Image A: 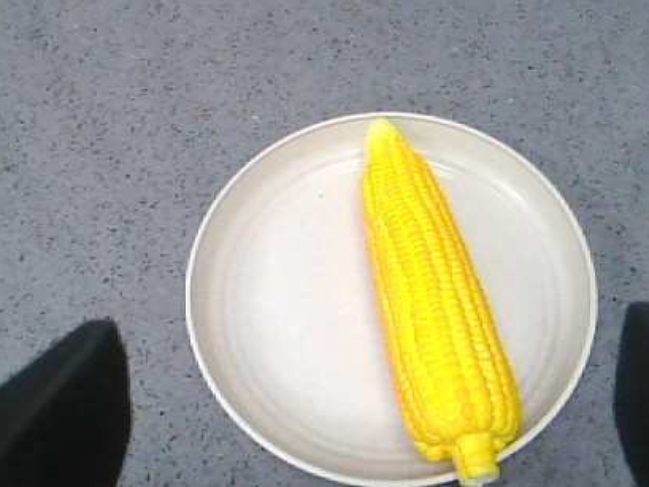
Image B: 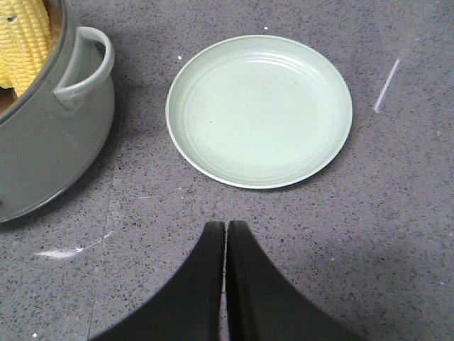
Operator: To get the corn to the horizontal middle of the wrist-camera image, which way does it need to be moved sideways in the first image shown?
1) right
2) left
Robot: 2)
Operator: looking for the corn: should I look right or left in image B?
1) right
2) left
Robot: 2)
